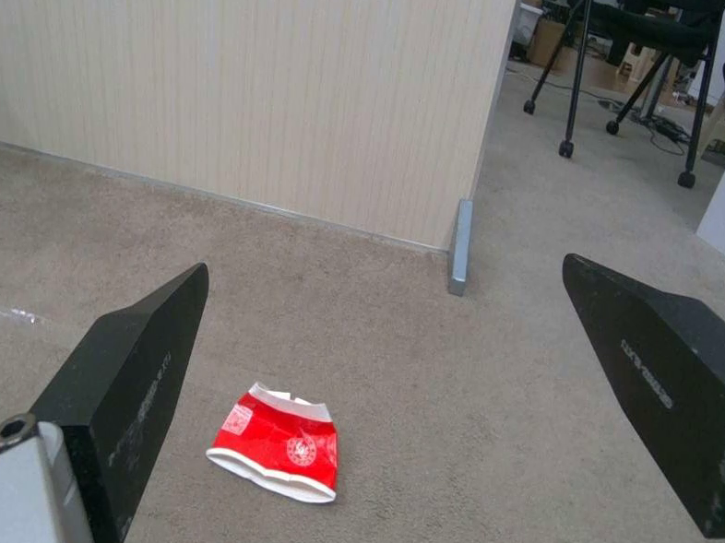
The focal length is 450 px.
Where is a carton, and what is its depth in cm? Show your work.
Position in the image: (279, 443)
Opposite edges: (224, 420), (338, 463)
Apparent size = sqrt((338 - 224)**2 + (463 - 420)**2) = 122 px
Actual size ~ 15.6 cm
Depth = focal length * actual size / apparent size = 450 * 15.6 / 122 = 57.5 cm
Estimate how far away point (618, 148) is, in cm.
203.9
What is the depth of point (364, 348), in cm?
77.2
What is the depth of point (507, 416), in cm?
72.0
